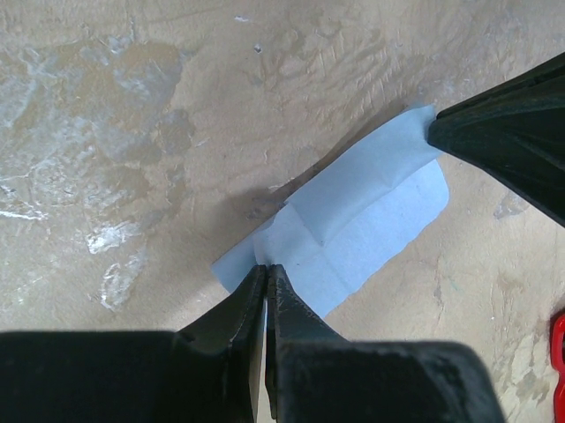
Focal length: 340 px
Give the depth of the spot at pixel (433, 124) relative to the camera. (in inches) Roughly 6.3 inches
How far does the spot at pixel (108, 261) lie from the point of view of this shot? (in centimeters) Roughly 14.7 centimeters
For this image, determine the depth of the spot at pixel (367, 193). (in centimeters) Roughly 16.8 centimeters
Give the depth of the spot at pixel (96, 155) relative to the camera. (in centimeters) Roughly 13.7 centimeters
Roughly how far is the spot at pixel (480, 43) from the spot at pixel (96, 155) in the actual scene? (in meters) Roughly 0.213 meters
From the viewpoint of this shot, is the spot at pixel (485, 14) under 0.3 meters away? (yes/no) Yes
